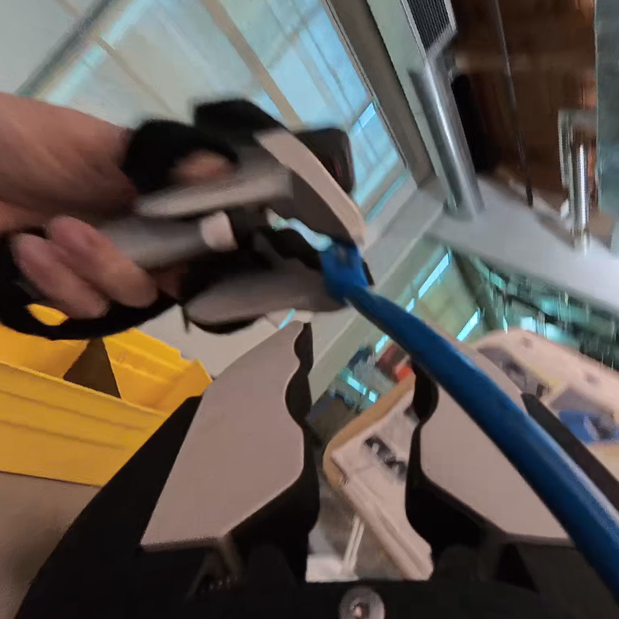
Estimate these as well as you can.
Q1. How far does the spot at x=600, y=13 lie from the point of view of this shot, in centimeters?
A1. 154.9 centimeters.

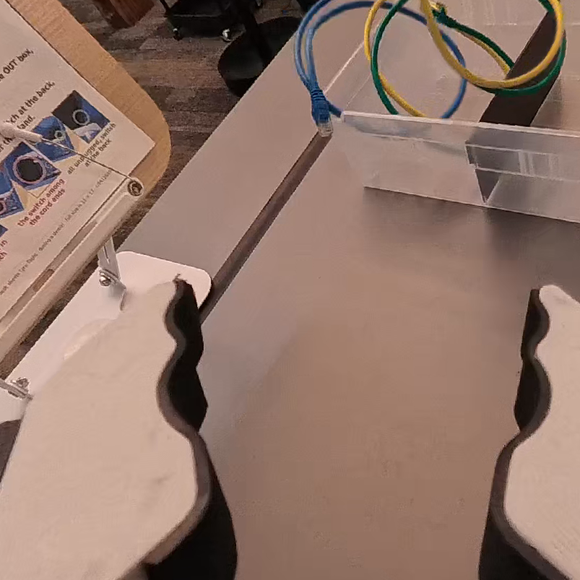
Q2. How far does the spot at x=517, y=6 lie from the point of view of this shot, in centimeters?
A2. 55.2 centimeters.

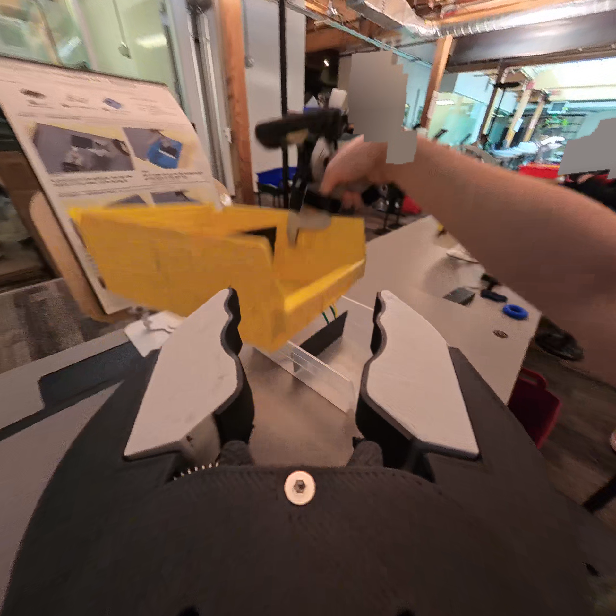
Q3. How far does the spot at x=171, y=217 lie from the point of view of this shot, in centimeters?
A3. 37.9 centimeters.

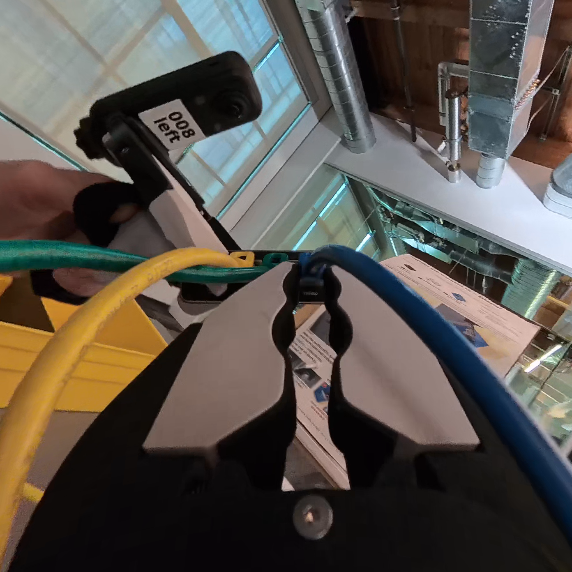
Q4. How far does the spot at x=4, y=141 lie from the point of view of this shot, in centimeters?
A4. 228.6 centimeters.

